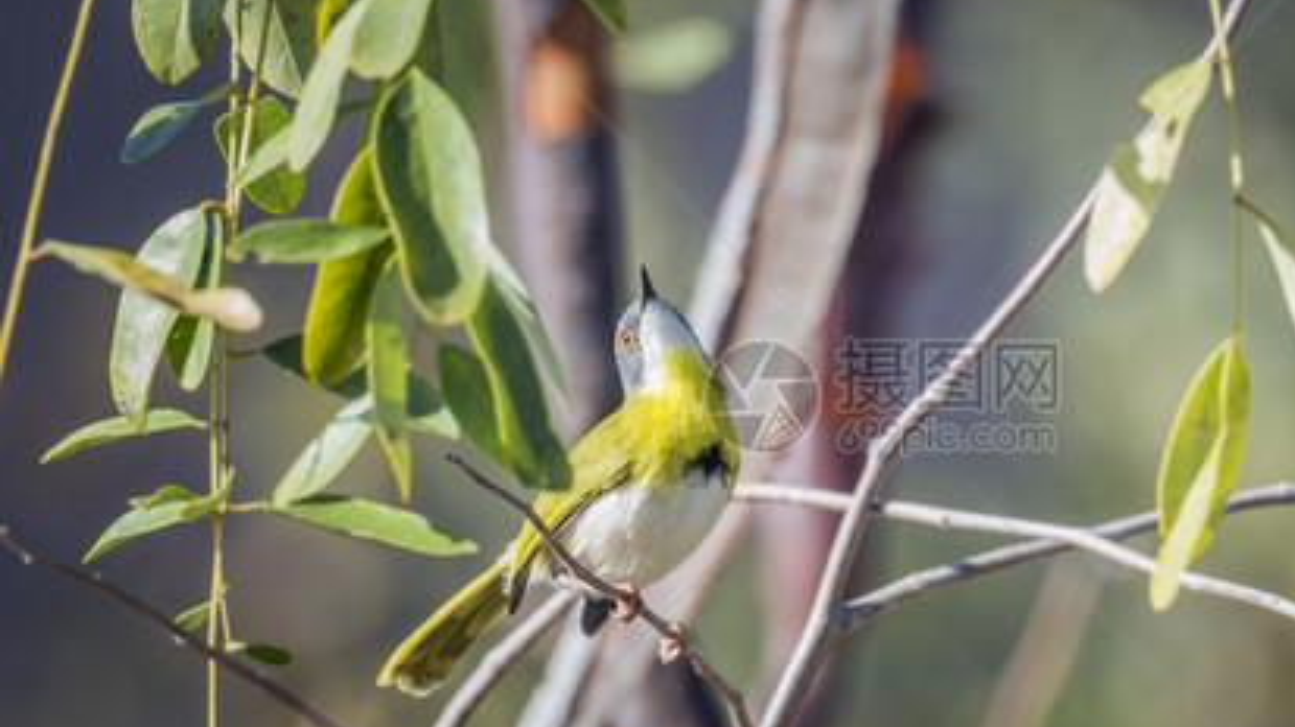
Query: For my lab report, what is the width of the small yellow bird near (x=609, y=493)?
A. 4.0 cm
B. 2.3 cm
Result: A. 4.0 cm
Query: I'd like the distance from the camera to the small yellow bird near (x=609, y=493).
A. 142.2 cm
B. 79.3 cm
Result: B. 79.3 cm
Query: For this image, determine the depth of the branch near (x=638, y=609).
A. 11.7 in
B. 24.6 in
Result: B. 24.6 in
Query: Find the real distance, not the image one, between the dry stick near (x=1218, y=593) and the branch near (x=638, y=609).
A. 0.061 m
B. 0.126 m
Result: B. 0.126 m
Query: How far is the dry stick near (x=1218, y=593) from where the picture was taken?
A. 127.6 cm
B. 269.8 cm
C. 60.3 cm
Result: C. 60.3 cm
